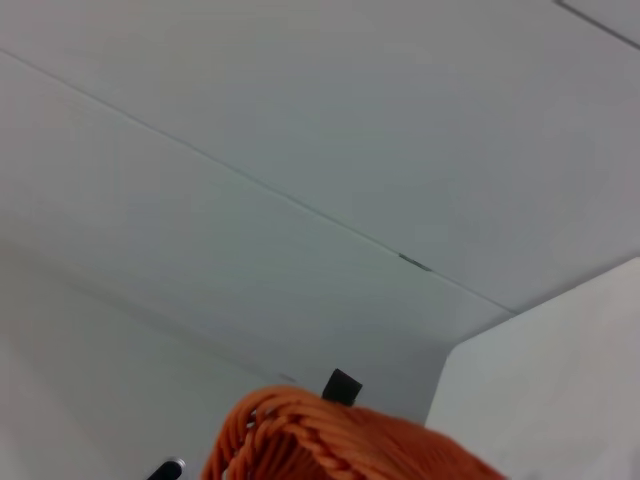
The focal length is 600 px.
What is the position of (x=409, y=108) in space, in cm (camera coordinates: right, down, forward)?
(6.6, -10.7, 48.7)

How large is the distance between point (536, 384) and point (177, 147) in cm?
41.5

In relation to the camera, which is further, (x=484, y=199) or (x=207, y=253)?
(x=207, y=253)

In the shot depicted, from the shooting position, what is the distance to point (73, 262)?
0.86 metres

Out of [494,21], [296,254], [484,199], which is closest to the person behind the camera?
[494,21]

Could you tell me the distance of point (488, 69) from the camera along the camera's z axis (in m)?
0.44

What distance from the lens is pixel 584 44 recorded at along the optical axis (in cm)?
40.5

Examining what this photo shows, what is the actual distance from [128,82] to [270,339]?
0.41m

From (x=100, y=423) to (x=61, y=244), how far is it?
9.65 inches

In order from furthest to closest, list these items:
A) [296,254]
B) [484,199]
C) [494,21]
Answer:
[296,254] → [484,199] → [494,21]

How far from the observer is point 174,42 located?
0.52 metres

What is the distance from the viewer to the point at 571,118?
1.475 ft

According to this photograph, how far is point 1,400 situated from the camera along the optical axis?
0.74 m

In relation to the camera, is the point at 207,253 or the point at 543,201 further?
the point at 207,253

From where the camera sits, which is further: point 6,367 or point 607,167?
point 6,367

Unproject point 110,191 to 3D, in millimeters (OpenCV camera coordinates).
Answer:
(-252, -58, 708)

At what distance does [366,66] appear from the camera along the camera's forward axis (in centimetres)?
47.1

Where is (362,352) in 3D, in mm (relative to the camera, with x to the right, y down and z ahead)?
(47, 147, 800)

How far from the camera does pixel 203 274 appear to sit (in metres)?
0.78

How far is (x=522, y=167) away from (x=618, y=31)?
13.1 cm

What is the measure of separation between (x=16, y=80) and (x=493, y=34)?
0.47 metres

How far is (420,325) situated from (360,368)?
5.97 inches

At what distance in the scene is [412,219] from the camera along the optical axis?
0.58 meters
